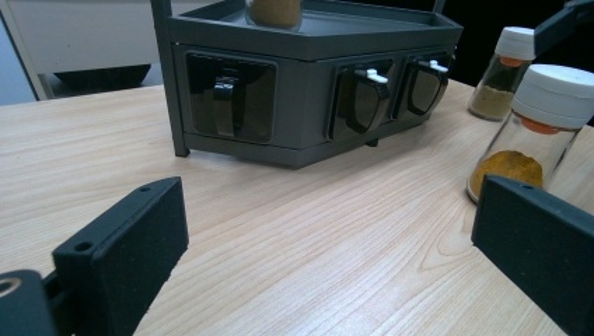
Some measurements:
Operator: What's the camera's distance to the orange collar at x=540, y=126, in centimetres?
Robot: Roughly 28.6 centimetres.
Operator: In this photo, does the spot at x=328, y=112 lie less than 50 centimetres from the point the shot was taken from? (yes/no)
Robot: Yes.
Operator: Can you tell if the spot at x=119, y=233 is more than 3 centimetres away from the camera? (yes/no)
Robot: Yes.
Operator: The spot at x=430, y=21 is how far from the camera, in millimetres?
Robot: Roughly 542 millimetres.
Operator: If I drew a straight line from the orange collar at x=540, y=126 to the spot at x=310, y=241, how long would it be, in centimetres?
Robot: Roughly 24.3 centimetres.
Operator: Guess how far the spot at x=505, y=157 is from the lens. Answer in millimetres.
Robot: Roughly 314 millimetres.
